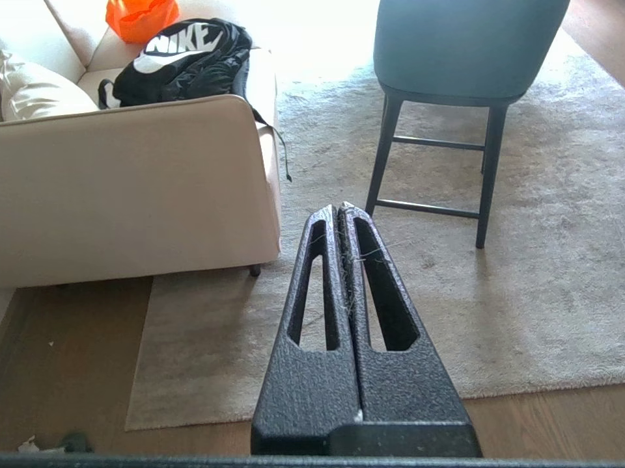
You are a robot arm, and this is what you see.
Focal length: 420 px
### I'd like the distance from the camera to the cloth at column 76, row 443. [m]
1.03m

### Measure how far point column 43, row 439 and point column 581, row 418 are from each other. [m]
1.36m

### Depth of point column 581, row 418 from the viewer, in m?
1.02m

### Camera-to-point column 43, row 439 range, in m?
1.06m

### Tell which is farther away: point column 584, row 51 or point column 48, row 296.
point column 584, row 51

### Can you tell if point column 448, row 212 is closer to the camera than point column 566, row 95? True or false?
true

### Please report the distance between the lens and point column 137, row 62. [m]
1.17m

